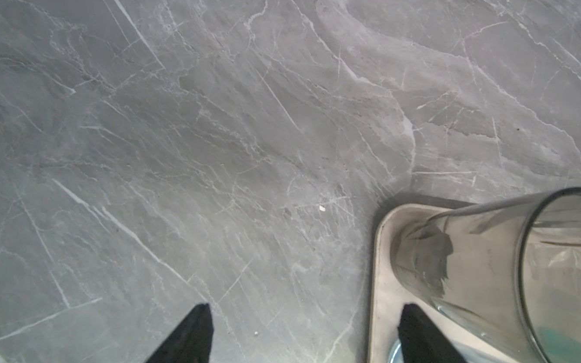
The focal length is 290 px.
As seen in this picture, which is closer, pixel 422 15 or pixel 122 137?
pixel 122 137

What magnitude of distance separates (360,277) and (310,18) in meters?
0.231

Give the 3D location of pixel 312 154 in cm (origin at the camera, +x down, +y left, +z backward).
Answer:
(-2.3, -2.0, -26.1)

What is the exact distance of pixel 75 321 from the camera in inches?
8.87

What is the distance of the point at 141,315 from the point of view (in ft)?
0.757

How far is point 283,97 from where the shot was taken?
0.264 m

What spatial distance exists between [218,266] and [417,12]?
0.307 m

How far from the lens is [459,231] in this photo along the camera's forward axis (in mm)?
170

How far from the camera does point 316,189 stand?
10.16 inches

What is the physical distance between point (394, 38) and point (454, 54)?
7.0 cm

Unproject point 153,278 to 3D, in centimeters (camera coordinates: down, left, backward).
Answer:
(6.7, 10.2, -23.5)

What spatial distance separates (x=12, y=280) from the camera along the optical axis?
0.732ft

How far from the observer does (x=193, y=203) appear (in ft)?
0.800

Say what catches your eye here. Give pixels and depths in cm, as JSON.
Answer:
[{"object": "pink tray", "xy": [380, 253], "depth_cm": 25.3}, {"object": "smoky grey tumbler", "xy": [495, 252], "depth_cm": 13.4}]

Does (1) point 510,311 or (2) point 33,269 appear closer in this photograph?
(1) point 510,311

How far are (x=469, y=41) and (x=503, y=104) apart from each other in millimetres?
76

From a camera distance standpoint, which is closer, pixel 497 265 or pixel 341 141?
pixel 497 265

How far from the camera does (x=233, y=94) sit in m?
0.258
